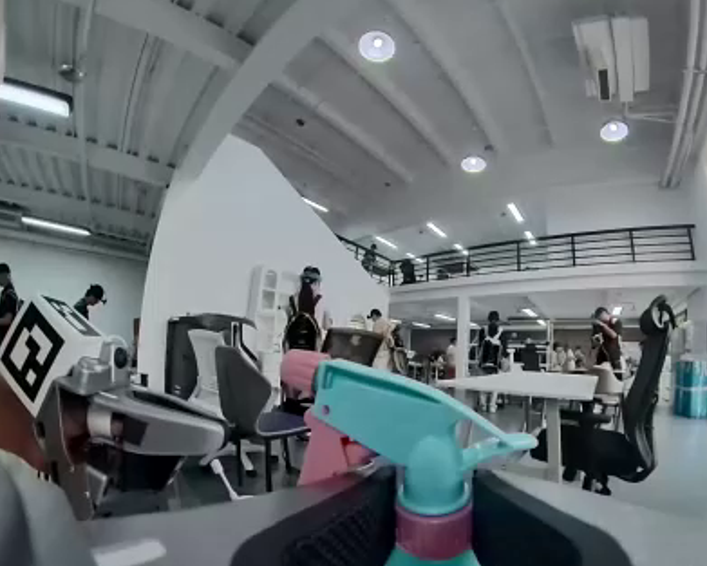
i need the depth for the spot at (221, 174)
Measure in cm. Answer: Looking through the camera, the spot at (221, 174) is about 375.0 cm away.
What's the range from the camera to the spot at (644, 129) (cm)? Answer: In camera coordinates, the spot at (644, 129) has a depth of 308.0 cm.
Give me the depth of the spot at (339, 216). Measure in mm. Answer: From the viewpoint of this photo, the spot at (339, 216) is 9568 mm away.
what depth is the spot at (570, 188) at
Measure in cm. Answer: From the viewpoint of this photo, the spot at (570, 188) is 490.8 cm away.
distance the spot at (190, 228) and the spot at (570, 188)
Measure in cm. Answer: The distance from the spot at (190, 228) to the spot at (570, 188) is 704.7 cm.
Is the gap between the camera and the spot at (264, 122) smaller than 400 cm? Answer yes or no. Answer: no
